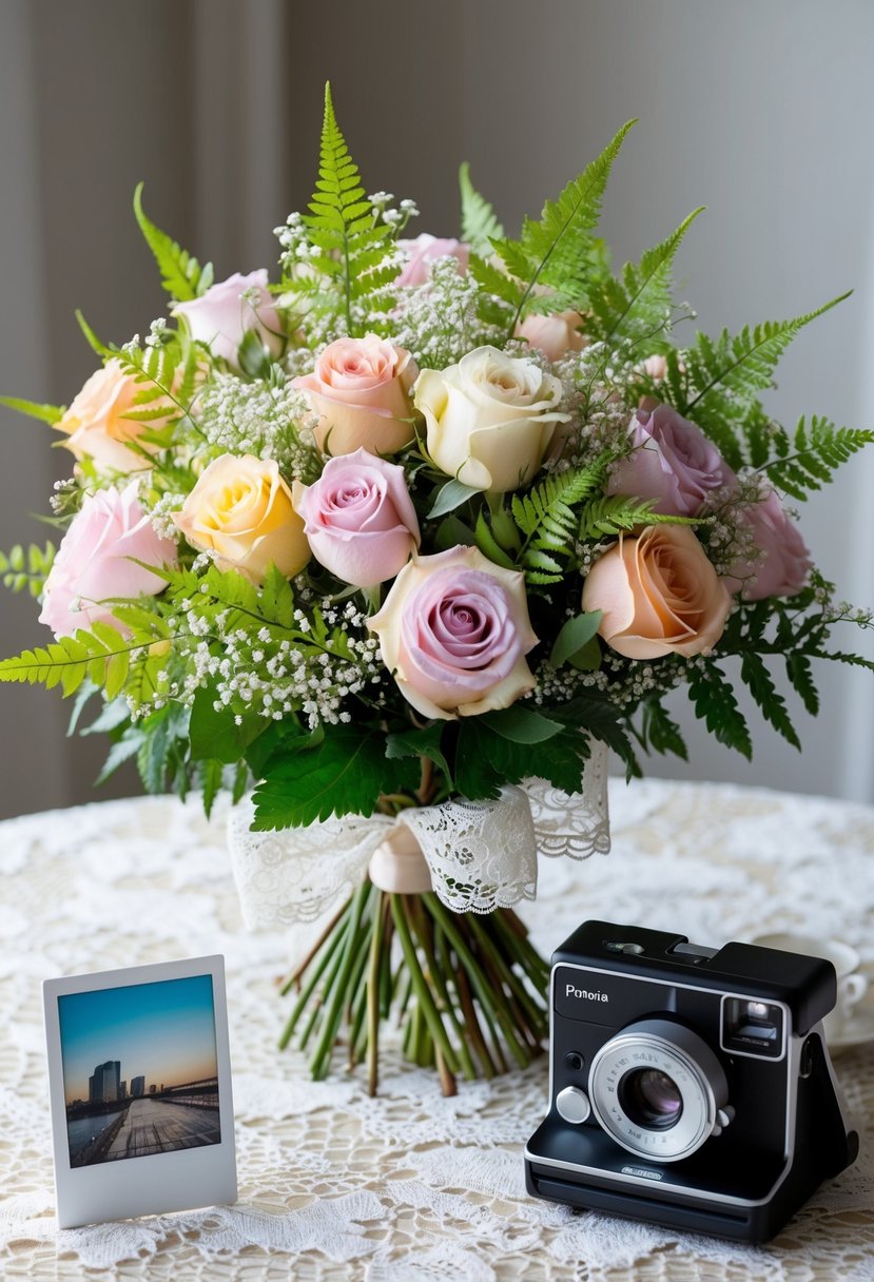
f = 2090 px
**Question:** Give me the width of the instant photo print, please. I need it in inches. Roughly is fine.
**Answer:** 3 in

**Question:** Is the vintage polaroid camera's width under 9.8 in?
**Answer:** yes

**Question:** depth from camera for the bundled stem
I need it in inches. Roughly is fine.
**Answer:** 37 in

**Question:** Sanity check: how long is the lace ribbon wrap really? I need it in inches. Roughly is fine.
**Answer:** 7 in

